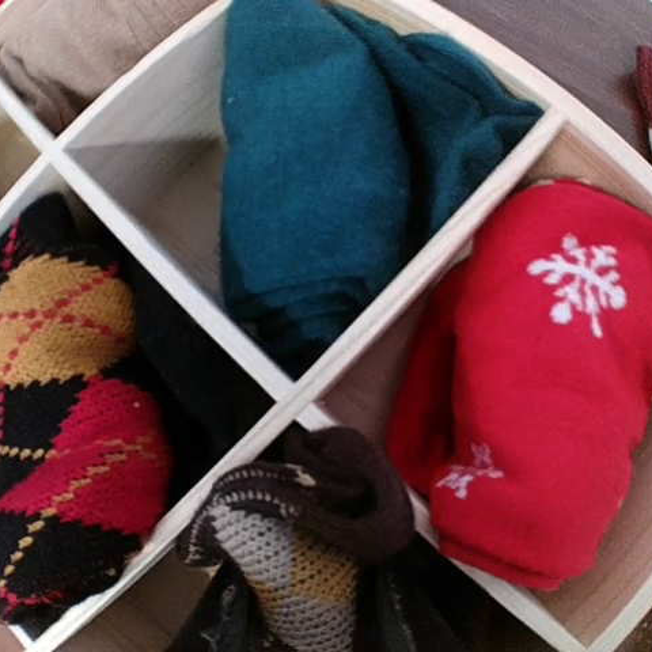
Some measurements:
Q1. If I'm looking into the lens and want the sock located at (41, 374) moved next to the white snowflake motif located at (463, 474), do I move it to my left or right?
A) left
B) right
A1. A

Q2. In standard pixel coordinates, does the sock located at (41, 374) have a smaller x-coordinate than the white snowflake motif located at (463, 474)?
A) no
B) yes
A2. B

